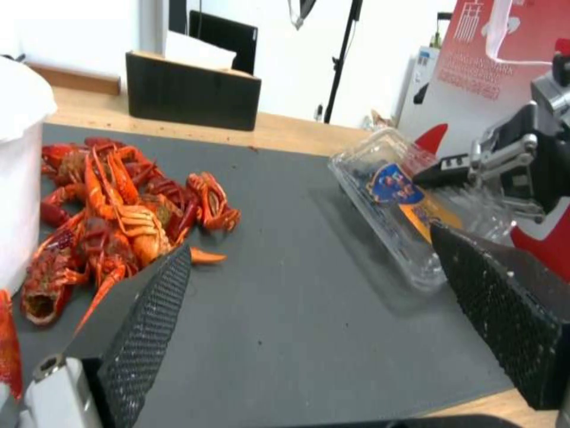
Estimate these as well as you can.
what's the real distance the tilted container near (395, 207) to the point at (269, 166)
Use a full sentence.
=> The point at (269, 166) lies at a distance from the tilted container near (395, 207) of about 203 millimetres.
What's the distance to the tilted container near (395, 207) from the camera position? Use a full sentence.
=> Relative to the camera, the tilted container near (395, 207) sits at a depth of 322 millimetres.
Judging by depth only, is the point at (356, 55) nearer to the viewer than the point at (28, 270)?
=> Nope.
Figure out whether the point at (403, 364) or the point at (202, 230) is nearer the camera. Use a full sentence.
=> In the comparison between the point at (202, 230) and the point at (403, 364), the closer to the camera is the point at (403, 364).
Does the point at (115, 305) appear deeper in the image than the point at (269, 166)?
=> Nope.
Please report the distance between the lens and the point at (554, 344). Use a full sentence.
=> Looking through the camera, the point at (554, 344) is about 68 millimetres away.
